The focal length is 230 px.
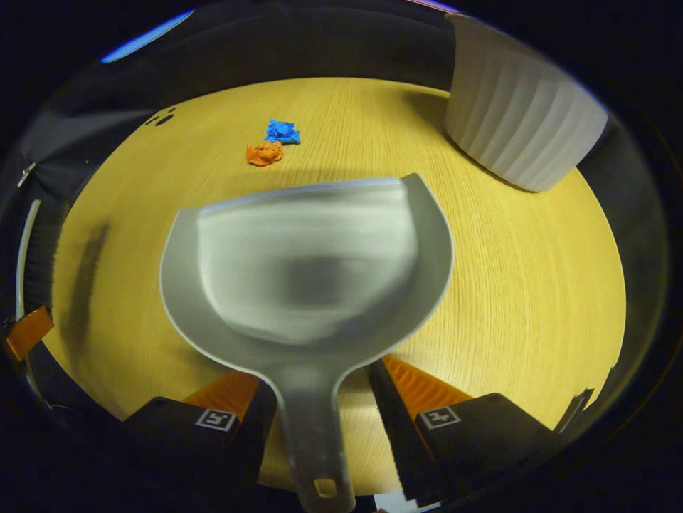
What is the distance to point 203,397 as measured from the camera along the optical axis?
0.08 meters

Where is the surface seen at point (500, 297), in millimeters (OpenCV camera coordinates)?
(136, 38, 156)

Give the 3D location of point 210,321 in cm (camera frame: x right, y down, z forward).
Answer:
(-9.4, 5.4, 14.0)

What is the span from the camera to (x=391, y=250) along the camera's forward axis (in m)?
0.17

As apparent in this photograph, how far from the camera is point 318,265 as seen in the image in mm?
169

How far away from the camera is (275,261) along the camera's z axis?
170 mm

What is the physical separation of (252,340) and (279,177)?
0.555 feet

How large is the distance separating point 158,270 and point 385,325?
0.681ft

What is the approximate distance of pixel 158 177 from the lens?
22.0 centimetres

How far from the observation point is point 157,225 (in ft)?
0.61

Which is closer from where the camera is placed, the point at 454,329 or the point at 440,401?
the point at 440,401

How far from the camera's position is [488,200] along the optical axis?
0.647ft

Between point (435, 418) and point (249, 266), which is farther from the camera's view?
point (249, 266)

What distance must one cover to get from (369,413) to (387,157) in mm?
264

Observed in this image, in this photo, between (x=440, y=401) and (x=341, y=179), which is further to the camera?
(x=341, y=179)

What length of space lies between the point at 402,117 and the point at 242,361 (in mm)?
364

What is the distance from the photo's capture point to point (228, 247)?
0.17 metres

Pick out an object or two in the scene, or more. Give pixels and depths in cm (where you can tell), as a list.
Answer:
- white ribbed garbage bin (519, 114)
- grey dustpan (309, 271): 16.8 cm
